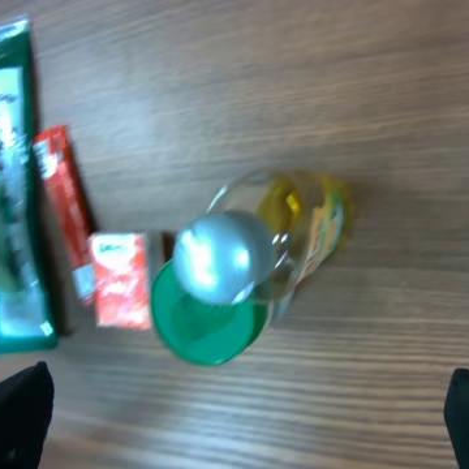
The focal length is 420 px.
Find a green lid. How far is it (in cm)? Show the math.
Location: (207, 331)
Opposite edges: (152, 297), (249, 344)
Size in the image = sqrt((249 - 152)^2 + (344 - 297)^2) = 108 px
Physical size: about 6.3 cm
Distance from the camera = focal length * physical size / size in the image = 420 * 6.3 / 108 = 24.5 cm
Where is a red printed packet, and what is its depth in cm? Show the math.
Location: (51, 143)
Opposite edges: (47, 130), (92, 300)
Size in the image = sqrt((92 - 47)^2 + (300 - 130)^2) = 176 px
Physical size: about 15.0 cm
Distance from the camera = focal length * physical size / size in the image = 420 * 15.0 / 176 = 35.8 cm
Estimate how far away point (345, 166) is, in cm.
27.9
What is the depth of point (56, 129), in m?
0.360
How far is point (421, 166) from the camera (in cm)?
26.2
